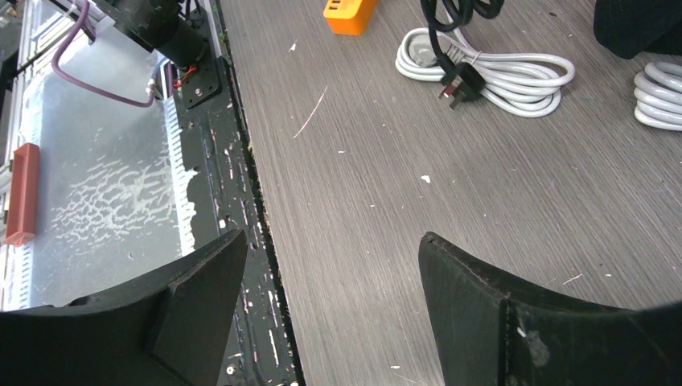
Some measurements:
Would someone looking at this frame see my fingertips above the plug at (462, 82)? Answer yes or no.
No.
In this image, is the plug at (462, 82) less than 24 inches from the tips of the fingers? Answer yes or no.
Yes.
